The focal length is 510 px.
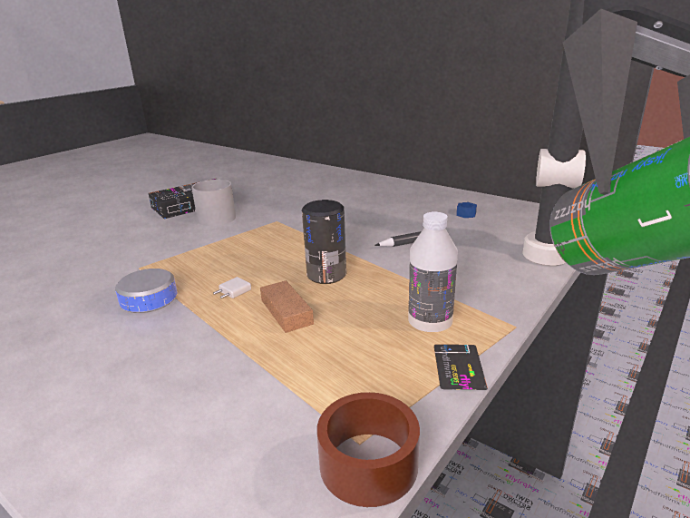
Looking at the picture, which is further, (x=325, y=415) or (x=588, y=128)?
(x=325, y=415)

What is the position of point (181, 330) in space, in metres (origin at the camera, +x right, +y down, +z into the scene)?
(-0.229, 0.100, 0.710)

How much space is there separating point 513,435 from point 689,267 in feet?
3.103

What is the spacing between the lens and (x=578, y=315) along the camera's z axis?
1150 mm

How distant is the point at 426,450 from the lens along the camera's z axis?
502mm

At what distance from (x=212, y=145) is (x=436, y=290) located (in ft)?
4.131

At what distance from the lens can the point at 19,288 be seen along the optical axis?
0.841 m

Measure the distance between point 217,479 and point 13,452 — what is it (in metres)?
0.223

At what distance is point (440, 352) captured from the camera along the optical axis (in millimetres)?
639

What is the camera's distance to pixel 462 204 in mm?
1066

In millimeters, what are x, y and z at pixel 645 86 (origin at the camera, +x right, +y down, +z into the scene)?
(542, -311, 912)

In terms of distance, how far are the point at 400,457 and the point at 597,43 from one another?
34.5cm

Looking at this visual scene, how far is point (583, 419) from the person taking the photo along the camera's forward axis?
154.8 cm

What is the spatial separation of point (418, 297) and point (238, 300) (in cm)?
28.1

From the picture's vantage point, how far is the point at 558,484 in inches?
52.79

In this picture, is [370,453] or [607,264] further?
[370,453]

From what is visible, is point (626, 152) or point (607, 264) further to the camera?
point (626, 152)

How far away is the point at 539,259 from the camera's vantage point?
84.2 cm

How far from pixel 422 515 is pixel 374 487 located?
97.1cm

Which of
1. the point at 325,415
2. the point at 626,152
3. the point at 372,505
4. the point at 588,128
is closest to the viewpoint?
the point at 588,128

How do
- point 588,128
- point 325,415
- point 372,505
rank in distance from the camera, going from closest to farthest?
point 588,128
point 372,505
point 325,415

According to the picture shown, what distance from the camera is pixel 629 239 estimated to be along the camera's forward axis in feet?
0.989

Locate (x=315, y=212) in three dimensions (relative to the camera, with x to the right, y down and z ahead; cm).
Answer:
(-4.5, -6.9, 75.9)
